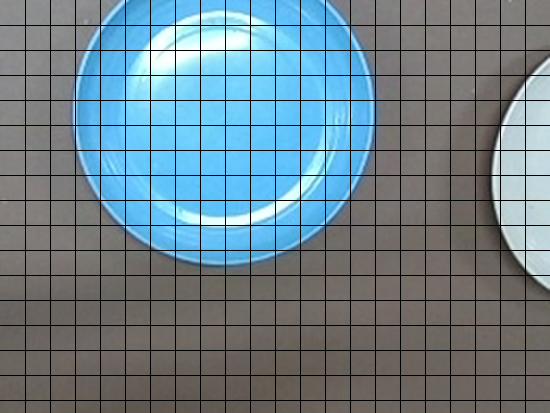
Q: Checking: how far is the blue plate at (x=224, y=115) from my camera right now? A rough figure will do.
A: Roughly 56 centimeters.
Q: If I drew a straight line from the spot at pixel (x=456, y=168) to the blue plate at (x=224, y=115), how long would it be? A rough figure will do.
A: Close to 17 centimeters.
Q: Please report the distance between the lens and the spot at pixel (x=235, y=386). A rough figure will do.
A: Looks like 60 centimeters.
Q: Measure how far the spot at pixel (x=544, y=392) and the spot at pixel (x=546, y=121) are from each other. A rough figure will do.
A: I get 20 centimeters.
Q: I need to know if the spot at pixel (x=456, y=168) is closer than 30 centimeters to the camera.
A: no
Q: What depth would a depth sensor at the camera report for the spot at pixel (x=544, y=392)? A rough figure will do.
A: Close to 64 centimeters.
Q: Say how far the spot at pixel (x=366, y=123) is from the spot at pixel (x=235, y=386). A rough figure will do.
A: I get 21 centimeters.
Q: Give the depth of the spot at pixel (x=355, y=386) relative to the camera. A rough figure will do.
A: 61 centimeters, roughly.
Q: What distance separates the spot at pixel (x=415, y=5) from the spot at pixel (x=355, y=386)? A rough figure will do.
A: About 27 centimeters.
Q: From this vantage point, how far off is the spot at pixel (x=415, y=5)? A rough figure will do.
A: It's roughly 58 centimeters from the lens.
